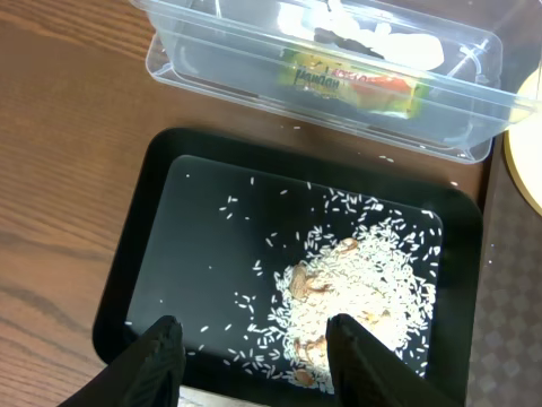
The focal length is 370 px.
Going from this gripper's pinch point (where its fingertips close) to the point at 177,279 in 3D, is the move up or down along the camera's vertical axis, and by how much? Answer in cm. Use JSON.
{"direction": "down", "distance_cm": 3.0}

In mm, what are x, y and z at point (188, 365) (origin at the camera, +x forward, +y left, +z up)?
(289, 67, -130)

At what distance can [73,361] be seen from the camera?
286 mm

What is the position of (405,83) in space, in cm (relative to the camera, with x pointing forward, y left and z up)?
(26.4, -9.5, 8.5)

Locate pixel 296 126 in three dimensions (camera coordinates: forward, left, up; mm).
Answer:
(342, -23, 72)

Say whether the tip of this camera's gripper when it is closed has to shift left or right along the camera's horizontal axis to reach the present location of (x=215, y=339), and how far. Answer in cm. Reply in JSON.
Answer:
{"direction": "left", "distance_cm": 3.9}

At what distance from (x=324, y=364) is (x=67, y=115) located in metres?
0.316

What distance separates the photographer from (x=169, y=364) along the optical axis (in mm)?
88

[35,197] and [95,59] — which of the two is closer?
[35,197]

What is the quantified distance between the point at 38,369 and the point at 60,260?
0.087 m

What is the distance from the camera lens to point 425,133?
33.6 cm

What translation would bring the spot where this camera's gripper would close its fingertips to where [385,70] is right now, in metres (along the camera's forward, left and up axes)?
(0.159, -0.084, 0.124)

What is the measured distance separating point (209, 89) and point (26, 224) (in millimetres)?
202

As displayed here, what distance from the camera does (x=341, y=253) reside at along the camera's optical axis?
0.317 meters

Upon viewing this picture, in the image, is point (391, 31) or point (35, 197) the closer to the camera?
point (35, 197)

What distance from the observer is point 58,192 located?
315 mm

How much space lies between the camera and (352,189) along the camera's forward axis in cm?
32.9

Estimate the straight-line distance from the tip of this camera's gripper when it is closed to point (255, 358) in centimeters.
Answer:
22.0

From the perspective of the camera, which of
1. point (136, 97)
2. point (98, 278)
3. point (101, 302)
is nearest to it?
point (101, 302)

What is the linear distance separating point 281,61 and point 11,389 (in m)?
0.333

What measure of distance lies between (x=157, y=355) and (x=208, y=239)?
9.31 inches

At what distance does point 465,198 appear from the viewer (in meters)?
0.307

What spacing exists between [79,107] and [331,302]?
28.7 cm

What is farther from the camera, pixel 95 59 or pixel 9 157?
pixel 95 59

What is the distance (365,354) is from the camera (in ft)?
0.239

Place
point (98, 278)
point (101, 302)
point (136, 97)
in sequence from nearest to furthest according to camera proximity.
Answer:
1. point (101, 302)
2. point (98, 278)
3. point (136, 97)

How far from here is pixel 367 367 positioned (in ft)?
0.223
